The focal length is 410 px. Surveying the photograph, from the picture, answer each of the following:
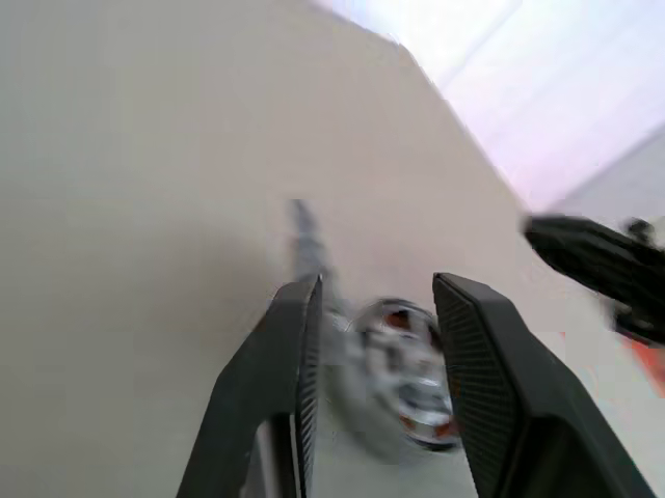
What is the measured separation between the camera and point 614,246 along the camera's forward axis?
0.221 m

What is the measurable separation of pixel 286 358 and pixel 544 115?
949 mm

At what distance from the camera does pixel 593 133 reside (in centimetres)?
88.5

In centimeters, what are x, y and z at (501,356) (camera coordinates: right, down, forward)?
(2.7, 1.7, 6.5)

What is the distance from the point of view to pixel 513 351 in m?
0.066

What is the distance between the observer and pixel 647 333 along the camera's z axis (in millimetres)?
226

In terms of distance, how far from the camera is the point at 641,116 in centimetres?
87.0

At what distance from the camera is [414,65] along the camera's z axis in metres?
0.736

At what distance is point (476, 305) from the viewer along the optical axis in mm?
76

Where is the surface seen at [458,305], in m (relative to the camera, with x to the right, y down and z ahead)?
(0.026, 0.011, 0.083)

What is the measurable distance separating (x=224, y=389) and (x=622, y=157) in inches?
44.81

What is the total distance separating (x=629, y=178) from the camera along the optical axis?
0.934m

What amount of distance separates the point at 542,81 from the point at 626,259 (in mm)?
713

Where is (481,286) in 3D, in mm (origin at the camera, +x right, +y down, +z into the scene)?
(31, 8, 86)

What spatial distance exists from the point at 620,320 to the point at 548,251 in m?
0.057

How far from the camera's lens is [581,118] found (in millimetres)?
858

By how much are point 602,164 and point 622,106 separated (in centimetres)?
14.0

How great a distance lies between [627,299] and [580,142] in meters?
0.820
